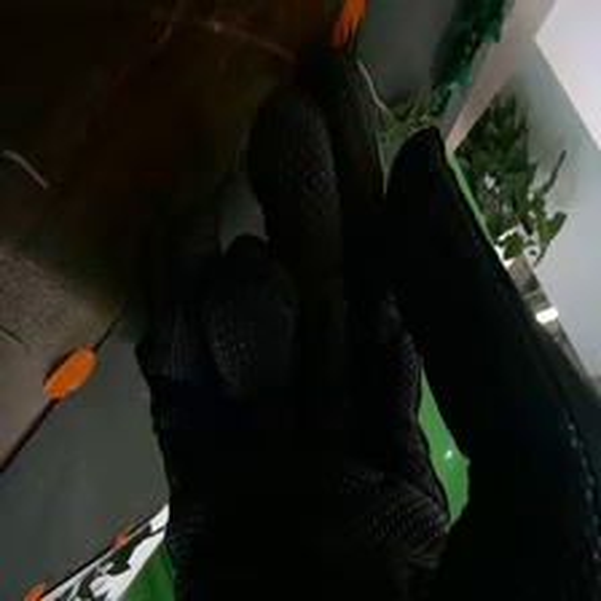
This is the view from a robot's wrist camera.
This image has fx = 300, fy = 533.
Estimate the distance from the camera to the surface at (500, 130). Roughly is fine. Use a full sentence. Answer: The depth of the surface at (500, 130) is 2.7 meters.
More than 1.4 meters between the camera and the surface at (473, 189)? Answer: Yes
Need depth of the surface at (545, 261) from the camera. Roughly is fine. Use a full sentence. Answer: Relative to the camera, the surface at (545, 261) sits at a depth of 2.9 meters.
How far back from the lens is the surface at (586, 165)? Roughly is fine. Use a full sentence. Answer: The distance from the camera to the surface at (586, 165) is 2.4 meters.
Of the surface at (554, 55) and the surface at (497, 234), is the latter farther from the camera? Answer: Yes
